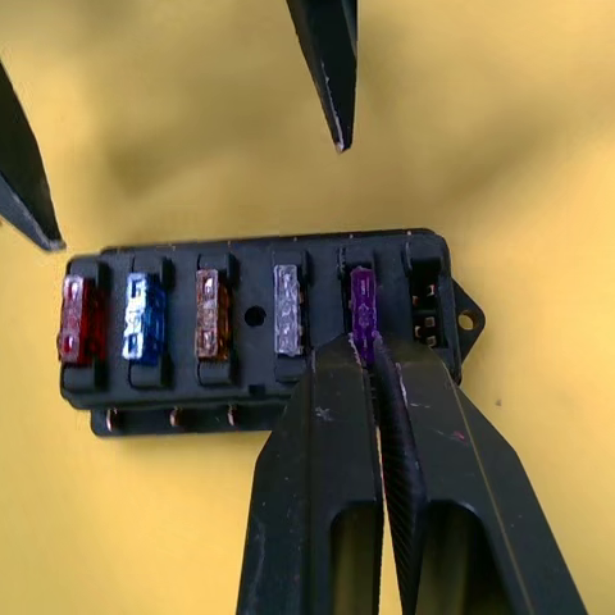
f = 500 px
**What's the physical length of the red fuse at (x=80, y=342)? Answer in m.**
~0.021 meters

**How long would the blue fuse at (x=145, y=314) be if I held it up to a ruler? Answer in m.**
~0.021 meters

**Tell me how far into the scene the purple fuse at (x=364, y=285) sits, measured from the camera. Answer in m.**
~0.114 meters

**In three-dimensional space, how far apart are the blue fuse at (x=145, y=314) and the red fuse at (x=80, y=342)? Answer in m.**
~0.016 meters

**How far from the camera would you say the blue fuse at (x=145, y=314) is? Answer in m.**
~0.116 meters

**If I'm looking through this camera, how far away is the red fuse at (x=80, y=342)? Answer in m.**
~0.115 meters

